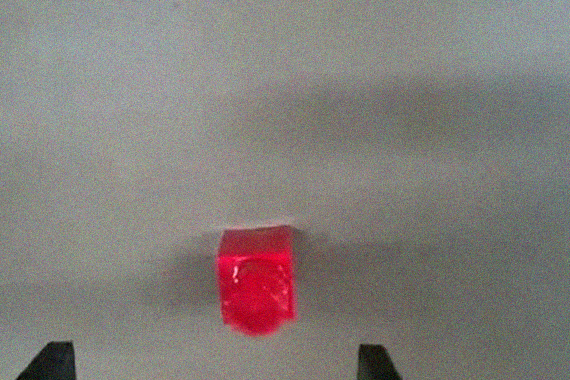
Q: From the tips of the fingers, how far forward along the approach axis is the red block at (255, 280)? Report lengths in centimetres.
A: 5.7
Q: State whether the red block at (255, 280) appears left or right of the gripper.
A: right
